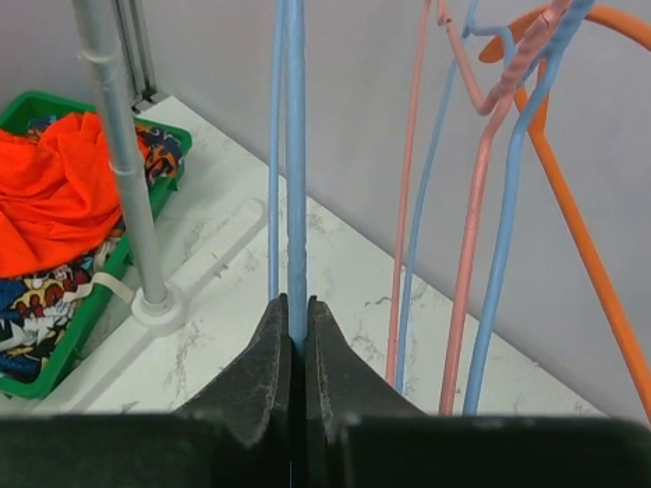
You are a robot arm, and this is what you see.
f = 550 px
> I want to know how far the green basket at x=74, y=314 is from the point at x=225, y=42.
0.372 m
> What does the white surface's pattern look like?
It has grey, marble-like veining.
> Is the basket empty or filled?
Filled
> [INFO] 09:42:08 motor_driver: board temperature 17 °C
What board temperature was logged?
The logged board temperature was 17 °C.
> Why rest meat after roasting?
Resting helps the meat keep more of its juices when it is cut.
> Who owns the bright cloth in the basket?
I can't tell from the photo who owns it.
